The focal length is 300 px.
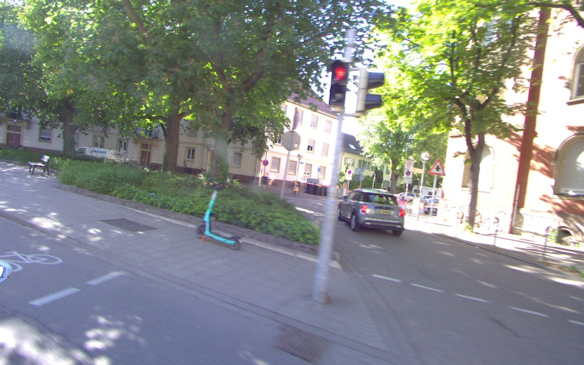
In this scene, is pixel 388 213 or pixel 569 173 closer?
pixel 388 213

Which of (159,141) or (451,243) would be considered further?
(159,141)

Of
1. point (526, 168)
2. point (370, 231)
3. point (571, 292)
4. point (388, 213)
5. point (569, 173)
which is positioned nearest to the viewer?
point (571, 292)

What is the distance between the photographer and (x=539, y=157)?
14.2 meters

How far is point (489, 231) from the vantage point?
15.2m

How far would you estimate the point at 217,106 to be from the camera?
8282 millimetres

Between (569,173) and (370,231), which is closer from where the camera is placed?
(370,231)

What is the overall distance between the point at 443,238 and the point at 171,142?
14.9 meters

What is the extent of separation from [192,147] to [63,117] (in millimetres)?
16104

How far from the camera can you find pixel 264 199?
30.3ft

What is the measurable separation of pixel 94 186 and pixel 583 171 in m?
18.9

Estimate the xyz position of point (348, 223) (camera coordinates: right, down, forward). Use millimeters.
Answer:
(2218, 1277, 12149)

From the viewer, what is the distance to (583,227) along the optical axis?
40.3 ft

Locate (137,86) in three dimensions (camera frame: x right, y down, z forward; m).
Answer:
(-3.58, -2.30, 6.91)

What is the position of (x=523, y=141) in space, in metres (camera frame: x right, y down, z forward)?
(11.47, -2.35, 14.94)

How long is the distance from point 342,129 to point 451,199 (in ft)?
55.5

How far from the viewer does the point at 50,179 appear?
40.9 feet

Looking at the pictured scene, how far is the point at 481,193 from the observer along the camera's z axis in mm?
16551

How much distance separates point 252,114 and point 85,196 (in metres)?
5.73

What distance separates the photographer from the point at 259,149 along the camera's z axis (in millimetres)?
28623

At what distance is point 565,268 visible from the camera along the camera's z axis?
7.95 m

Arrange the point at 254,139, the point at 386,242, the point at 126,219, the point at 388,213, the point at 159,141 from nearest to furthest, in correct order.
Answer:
the point at 126,219
the point at 386,242
the point at 388,213
the point at 254,139
the point at 159,141

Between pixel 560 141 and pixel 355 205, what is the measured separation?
10.6m
